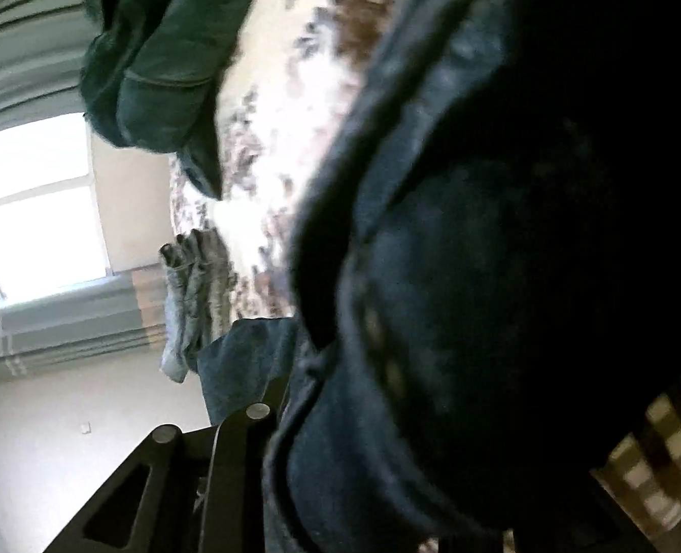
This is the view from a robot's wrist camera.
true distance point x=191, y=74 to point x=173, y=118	107 mm
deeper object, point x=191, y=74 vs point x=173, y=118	point x=173, y=118
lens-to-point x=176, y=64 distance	403 mm
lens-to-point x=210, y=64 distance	424 mm
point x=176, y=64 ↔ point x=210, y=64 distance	70 mm
